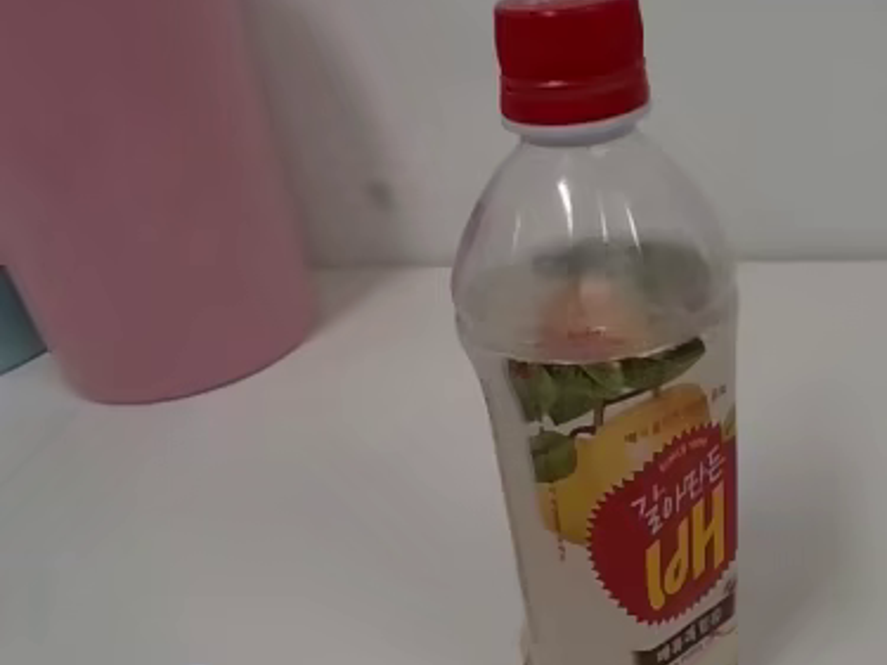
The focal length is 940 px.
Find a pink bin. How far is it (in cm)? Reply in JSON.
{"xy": [143, 204], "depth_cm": 43.9}
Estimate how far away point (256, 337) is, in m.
0.497
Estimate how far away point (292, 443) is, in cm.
44.0
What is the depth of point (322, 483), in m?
0.411
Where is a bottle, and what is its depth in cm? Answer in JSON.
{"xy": [597, 313], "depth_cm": 19.7}
